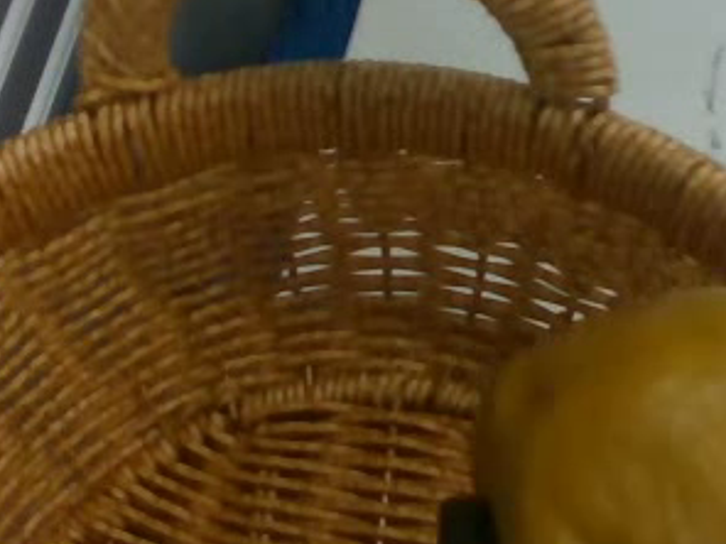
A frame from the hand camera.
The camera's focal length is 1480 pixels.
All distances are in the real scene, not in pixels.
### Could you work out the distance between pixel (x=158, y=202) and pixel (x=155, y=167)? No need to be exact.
Just about 1cm.

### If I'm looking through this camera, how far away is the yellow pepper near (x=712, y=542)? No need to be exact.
About 15cm from the camera.

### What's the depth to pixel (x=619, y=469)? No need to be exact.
Its depth is about 15cm.

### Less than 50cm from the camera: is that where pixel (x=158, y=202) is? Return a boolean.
True

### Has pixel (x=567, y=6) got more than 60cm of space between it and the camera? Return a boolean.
False

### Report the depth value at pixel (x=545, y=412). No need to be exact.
Estimated at 16cm.

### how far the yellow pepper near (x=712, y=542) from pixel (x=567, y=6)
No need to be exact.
About 15cm apart.

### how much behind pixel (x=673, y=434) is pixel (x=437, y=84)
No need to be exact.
My estimate is 14cm.

